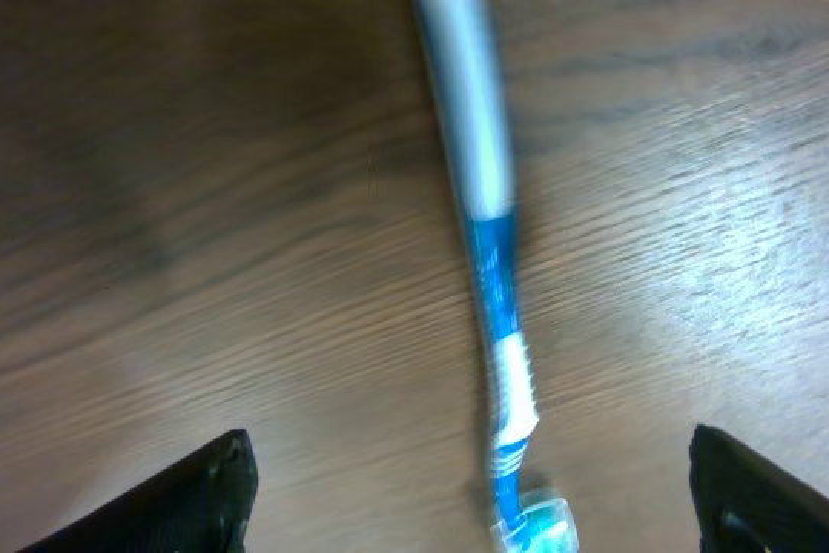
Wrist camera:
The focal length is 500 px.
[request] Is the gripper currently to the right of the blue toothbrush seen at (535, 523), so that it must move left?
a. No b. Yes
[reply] a.
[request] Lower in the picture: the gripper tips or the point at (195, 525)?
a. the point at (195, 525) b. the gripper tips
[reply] a.
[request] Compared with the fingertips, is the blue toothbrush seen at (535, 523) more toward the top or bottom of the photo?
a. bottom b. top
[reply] a.
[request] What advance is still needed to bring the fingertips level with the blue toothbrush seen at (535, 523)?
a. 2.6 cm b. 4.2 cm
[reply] b.
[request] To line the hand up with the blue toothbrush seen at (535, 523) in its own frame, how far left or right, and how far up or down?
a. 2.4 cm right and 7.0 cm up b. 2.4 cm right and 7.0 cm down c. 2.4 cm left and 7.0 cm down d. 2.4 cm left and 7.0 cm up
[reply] b.
